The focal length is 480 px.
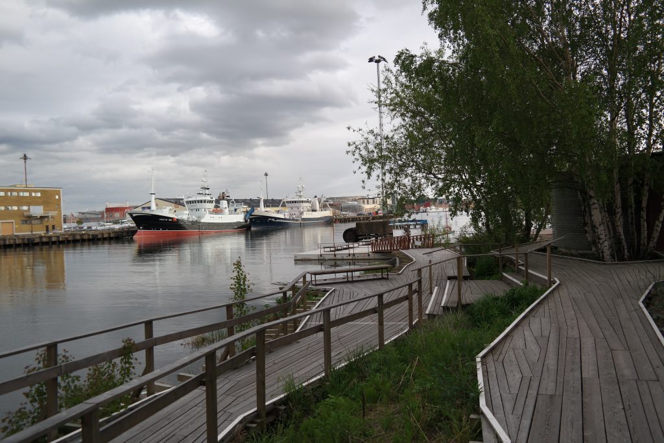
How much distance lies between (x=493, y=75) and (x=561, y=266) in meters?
5.38

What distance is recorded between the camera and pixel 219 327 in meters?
6.63

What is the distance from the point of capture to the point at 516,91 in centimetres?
1136

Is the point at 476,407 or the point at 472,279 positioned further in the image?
the point at 472,279

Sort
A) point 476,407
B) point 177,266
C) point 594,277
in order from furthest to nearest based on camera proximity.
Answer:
point 177,266, point 594,277, point 476,407

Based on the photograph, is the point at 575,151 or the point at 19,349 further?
the point at 575,151

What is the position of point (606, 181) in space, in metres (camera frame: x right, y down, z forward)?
(6.43, -0.93, 11.24)

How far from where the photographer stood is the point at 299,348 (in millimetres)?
6941

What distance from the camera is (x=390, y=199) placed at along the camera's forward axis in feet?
67.8

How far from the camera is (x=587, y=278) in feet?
34.8

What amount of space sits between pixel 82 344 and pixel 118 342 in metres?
0.93

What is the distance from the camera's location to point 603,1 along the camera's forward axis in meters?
11.7

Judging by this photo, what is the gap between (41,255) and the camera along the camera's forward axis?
50531 millimetres

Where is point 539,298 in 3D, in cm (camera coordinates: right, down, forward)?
(368, 136, 850)

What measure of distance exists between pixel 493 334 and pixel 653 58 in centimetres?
946

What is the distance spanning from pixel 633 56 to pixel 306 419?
11.6m

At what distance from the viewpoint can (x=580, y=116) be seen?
10461 mm

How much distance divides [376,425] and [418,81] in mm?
13530

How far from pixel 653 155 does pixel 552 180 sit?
2.62 meters

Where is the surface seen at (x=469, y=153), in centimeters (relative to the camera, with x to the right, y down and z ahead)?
(389, -192, 1355)

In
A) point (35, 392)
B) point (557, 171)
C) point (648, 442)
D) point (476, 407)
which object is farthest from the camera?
point (557, 171)

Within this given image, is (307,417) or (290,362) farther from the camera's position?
(290,362)

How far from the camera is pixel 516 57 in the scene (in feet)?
37.7
